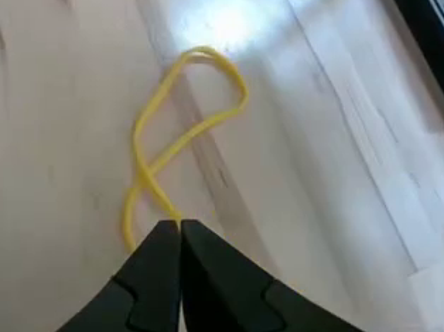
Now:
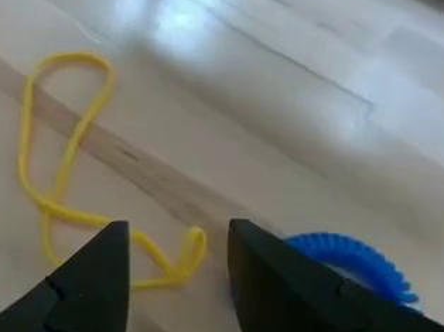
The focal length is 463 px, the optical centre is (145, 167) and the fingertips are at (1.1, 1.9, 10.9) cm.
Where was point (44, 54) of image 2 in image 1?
[201, 42]
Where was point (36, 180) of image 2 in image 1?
[143, 148]
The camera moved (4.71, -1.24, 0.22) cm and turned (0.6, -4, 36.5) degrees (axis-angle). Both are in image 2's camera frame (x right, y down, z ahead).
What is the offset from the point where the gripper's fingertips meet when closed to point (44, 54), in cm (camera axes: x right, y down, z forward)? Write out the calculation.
Match in image 1: (201, 42)
Lens distortion: small
With the camera's turn undone = (201, 42) rotated by (-0.6, 4, -36.5) degrees = (147, 28)
Parallax in x = 147 - 44 = 103 px
Pixels from centre = 147 - 145 = 2 px
Depth = (focal length × move right - pixels from centre × move ahead) / parallax = (463 × 4.71 - 2 × 0.22) / 103 = (2180.73 - 0.44) / 103 = 2180.29 / 103 = 21.2 cm
Right of the camera = (x - centre x) × depth / focal length = (44 - 145) × 21.2 / 463 = -4.6 cm
Down from the camera = (y - centre y) × depth / focal length = (54 - 167) × 21.2 / 463 = -5.2 cm
Offset = (right, down, depth) - fingertips = (-4.6, -5.2, 21.2) - (1.1, 1.9, 10.9) = (-5.7, -7.1, 10.3) cm
Between the fingers? no
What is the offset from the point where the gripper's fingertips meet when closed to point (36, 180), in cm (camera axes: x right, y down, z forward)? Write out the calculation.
Match in image 1: (143, 148)
Lens distortion: small
With the camera's turn undone = (143, 148) rotated by (-0.6, 4, -36.5) degrees = (164, 147)
Parallax in x = 164 - 36 = 128 px
Pixels from centre = 164 - 145 = 19 px
Depth = (focal length × move right - pixels from centre × move ahead) / parallax = (463 × 4.71 - 19 × 0.22) / 128 = (2180.73 - 4.18) / 128 = 2176.55 / 128 = 17.0 cm
Right of the camera = (x - centre x) × depth / focal length = (36 - 145) × 17.0 / 463 = -4.0 cm
Down from the camera = (y - centre y) × depth / focal length = (180 - 167) × 17.0 / 463 = 0.5 cm
Offset = (right, down, depth) - fingertips = (-4.0, 0.5, 17.0) - (1.1, 1.9, 10.9) = (-5.1, -1.4, 6.1) cm
Between the fingers? no
